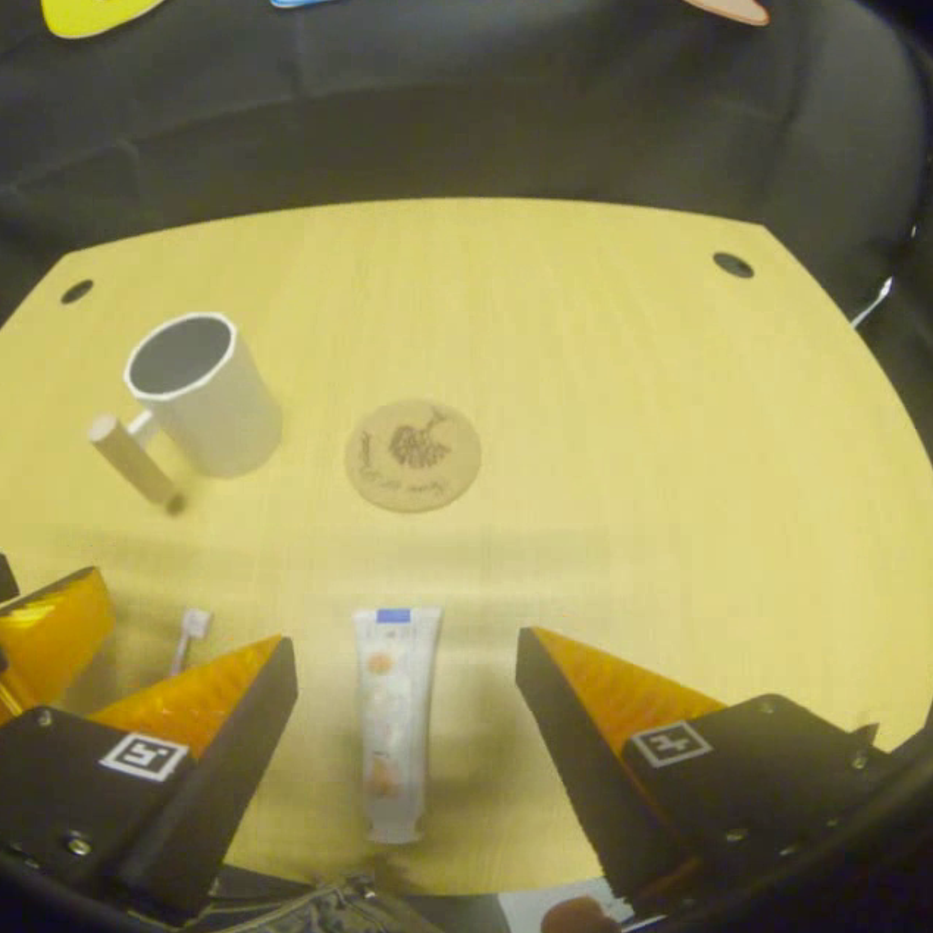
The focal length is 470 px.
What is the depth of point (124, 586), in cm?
28.5
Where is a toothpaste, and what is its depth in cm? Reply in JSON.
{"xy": [394, 628], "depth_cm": 25.2}
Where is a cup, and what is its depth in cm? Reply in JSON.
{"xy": [172, 370], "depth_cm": 29.6}
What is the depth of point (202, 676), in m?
0.113
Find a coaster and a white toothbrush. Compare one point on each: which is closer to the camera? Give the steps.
Coaster: pixel (415, 456), depth ≈ 32.4 cm
White toothbrush: pixel (193, 613), depth ≈ 26.8 cm
Comparison: 26.8 < 32.4
Closer to the camera: white toothbrush
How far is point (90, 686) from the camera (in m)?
0.235
